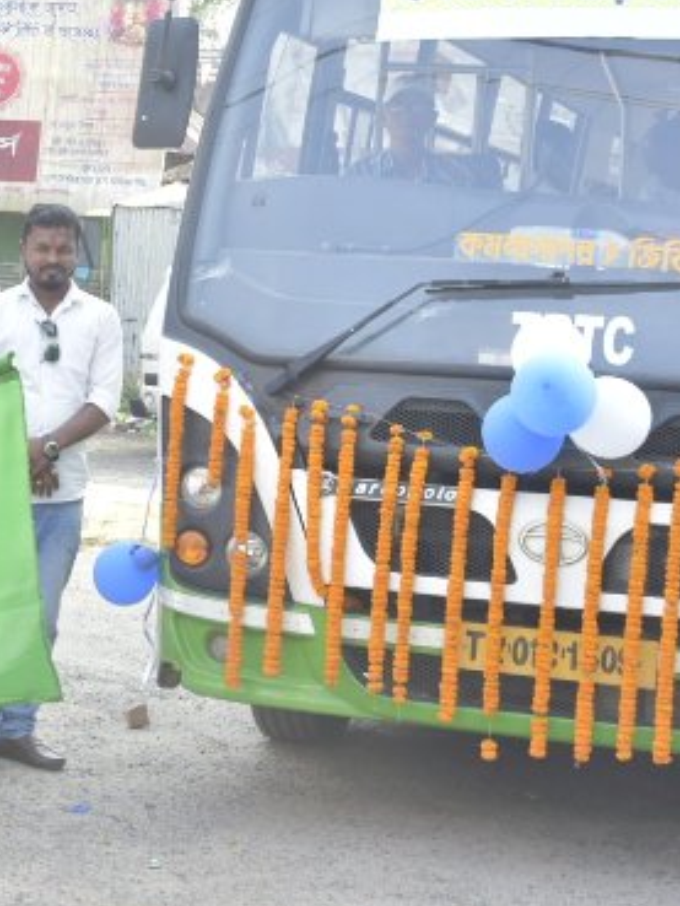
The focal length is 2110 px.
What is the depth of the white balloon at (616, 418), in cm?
512.9
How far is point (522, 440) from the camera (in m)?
5.148
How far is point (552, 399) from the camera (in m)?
5.000
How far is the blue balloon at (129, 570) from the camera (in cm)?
593.8
